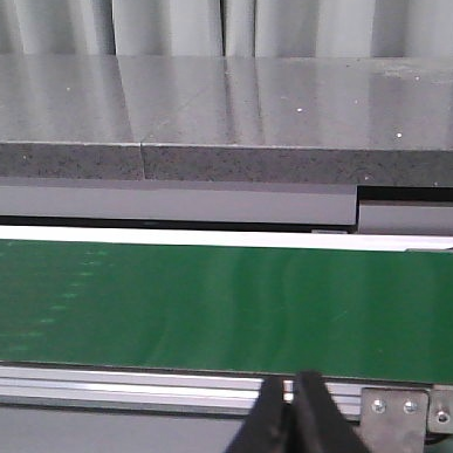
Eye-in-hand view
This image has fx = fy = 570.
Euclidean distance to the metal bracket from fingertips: 18.8 cm
